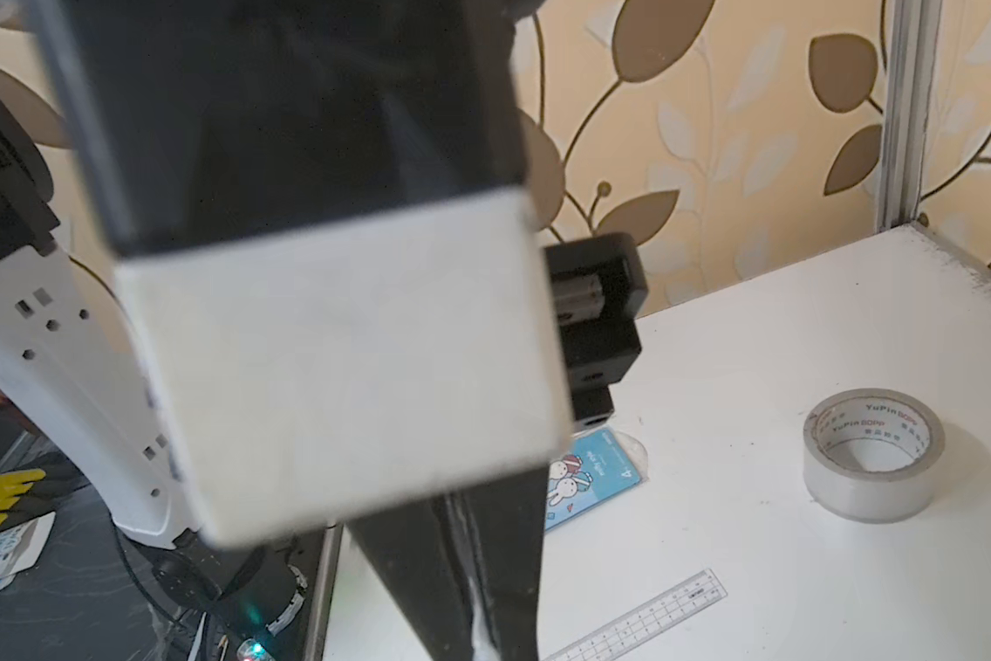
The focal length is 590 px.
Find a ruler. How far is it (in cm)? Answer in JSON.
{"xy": [700, 591], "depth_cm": 44.2}
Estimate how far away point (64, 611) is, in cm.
61.5
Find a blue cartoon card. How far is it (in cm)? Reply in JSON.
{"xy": [595, 471], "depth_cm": 55.7}
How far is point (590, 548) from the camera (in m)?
0.498
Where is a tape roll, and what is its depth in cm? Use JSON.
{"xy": [874, 442], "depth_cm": 47.6}
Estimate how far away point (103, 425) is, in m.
0.371
